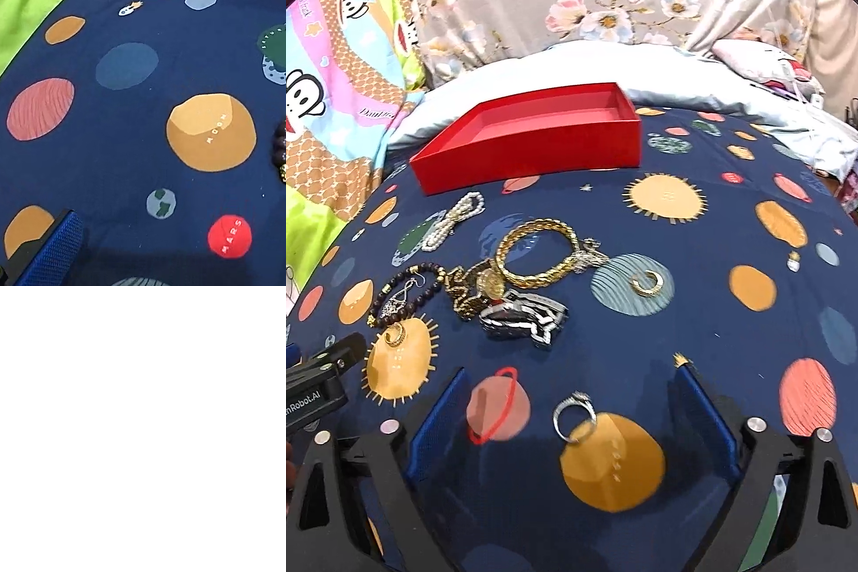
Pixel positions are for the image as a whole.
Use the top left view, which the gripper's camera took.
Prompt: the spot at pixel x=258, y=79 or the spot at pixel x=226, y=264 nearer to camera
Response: the spot at pixel x=226, y=264

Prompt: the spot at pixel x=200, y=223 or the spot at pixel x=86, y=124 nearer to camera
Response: the spot at pixel x=200, y=223

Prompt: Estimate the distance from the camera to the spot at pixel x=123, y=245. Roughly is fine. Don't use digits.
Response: thirteen centimetres

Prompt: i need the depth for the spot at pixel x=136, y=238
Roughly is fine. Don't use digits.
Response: thirteen centimetres

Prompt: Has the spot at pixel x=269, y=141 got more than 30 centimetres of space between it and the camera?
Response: nope

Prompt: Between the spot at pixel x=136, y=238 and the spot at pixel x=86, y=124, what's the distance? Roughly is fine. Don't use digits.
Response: seven centimetres

